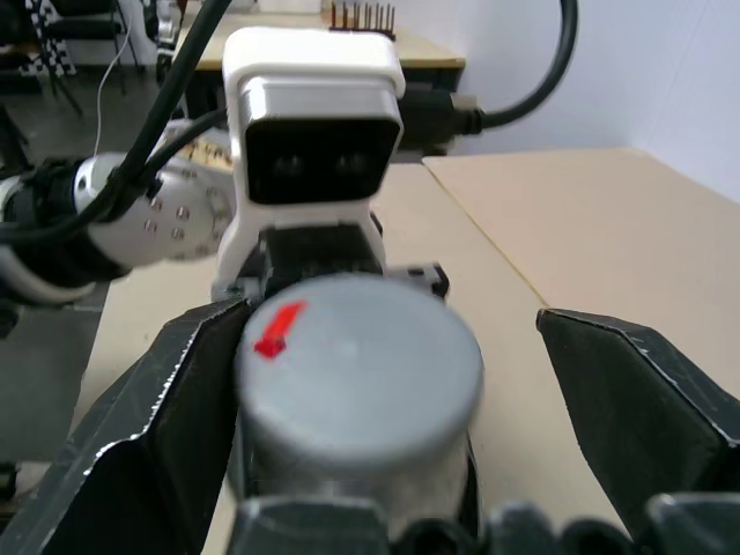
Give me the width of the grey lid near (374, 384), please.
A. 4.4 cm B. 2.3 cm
A. 4.4 cm

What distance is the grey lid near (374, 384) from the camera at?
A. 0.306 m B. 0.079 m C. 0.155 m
B. 0.079 m

